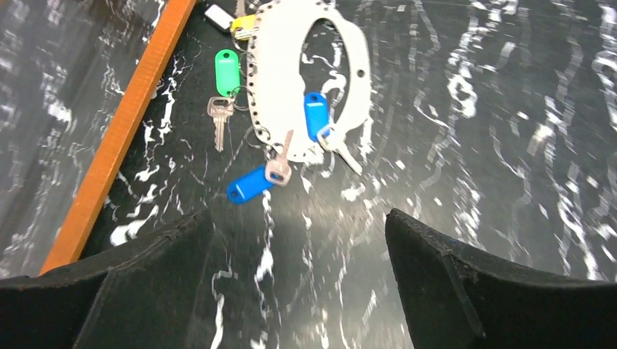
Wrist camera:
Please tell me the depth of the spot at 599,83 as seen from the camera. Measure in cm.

31.6 centimetres

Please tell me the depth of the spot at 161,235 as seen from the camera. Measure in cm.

10.5 centimetres

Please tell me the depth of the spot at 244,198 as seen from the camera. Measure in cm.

28.2 centimetres

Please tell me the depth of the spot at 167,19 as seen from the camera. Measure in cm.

28.5 centimetres

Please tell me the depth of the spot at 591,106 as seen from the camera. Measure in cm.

31.2 centimetres

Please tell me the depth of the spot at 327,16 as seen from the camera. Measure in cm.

31.4 centimetres

